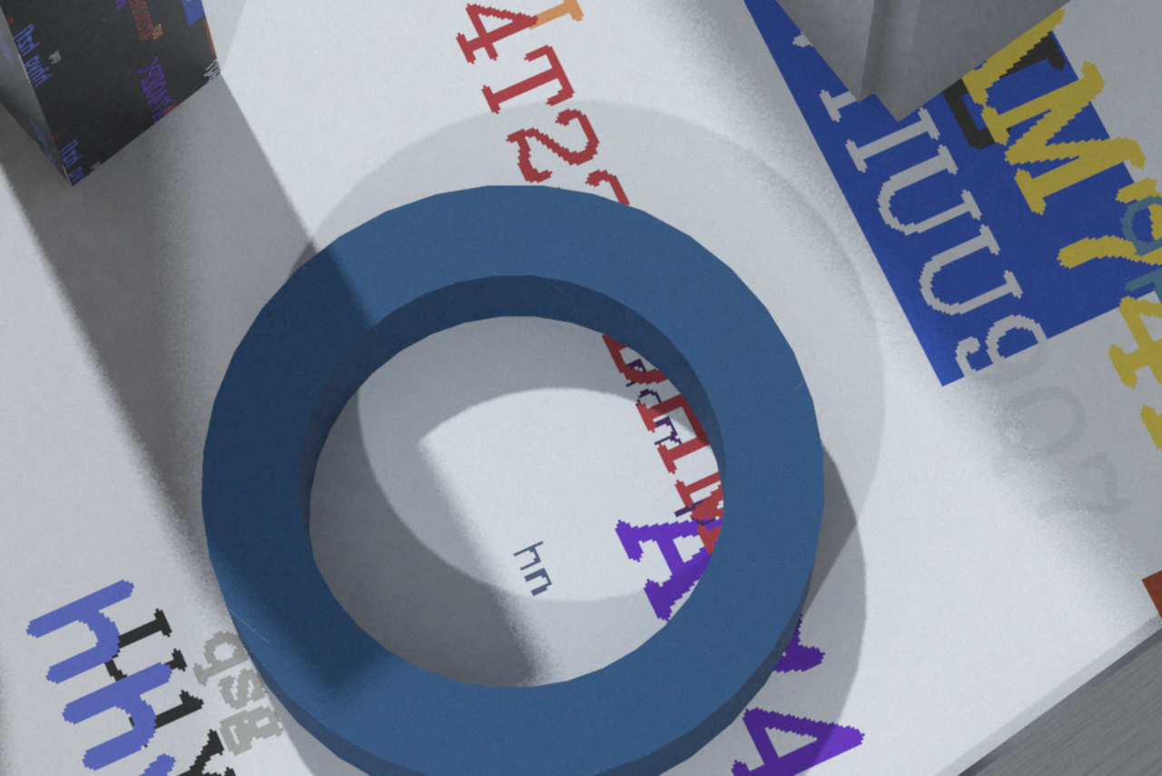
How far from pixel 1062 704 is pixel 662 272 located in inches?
4.14

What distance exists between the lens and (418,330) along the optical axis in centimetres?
72.6

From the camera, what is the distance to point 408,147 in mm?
743

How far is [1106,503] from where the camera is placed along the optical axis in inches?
28.38

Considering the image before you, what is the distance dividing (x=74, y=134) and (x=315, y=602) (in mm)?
100

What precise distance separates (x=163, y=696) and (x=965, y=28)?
19.0 centimetres

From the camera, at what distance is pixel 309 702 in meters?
0.687

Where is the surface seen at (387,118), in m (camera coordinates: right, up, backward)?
(-0.037, 0.051, -0.745)

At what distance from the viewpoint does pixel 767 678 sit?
27.94 inches

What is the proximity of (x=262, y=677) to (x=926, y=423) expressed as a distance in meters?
0.130

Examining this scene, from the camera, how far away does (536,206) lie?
28.09 inches

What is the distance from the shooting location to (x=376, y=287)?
70.9 cm

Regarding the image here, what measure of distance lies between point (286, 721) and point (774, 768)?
0.290 ft

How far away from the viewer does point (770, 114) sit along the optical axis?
2.441 ft

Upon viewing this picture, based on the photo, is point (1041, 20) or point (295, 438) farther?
point (1041, 20)

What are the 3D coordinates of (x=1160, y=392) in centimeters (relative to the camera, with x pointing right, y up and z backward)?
(10.7, -0.1, -72.7)

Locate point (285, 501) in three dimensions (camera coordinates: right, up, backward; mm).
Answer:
(-52, -20, -698)

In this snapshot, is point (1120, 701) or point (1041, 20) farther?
point (1041, 20)

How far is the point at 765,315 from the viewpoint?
707 millimetres

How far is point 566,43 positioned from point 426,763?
148 millimetres
